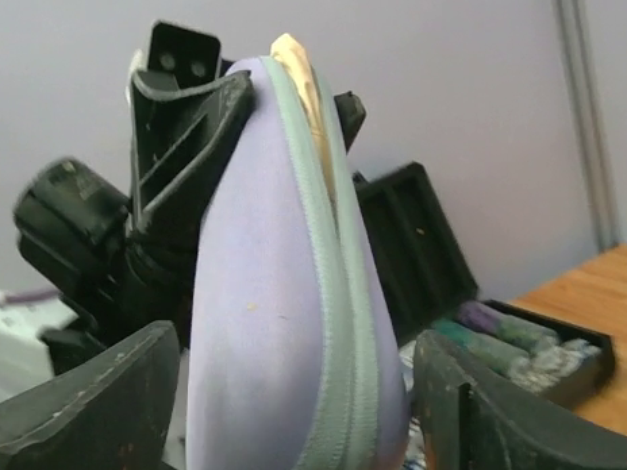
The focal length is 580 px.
Point (426, 45) sits 81.0 cm from the camera.
From point (329, 393) to point (364, 18) it is 73.1 cm.
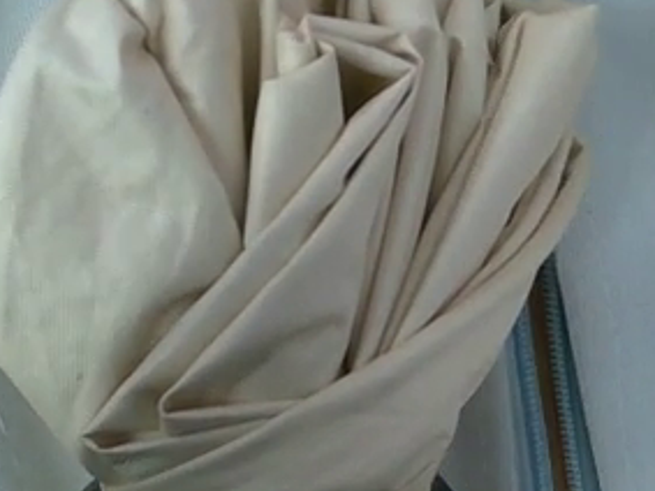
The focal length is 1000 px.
Point (165, 170) sits 9.2 cm from the camera.
From point (487, 181) to point (487, 265) it is 0.9 cm.
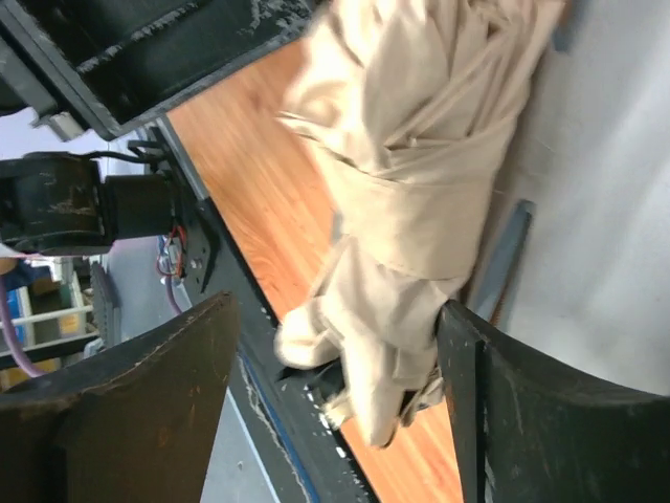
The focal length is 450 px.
Point (618, 135) sits 13.3 cm from the camera.
From point (259, 302) to point (618, 135) it is 27.5 cm.
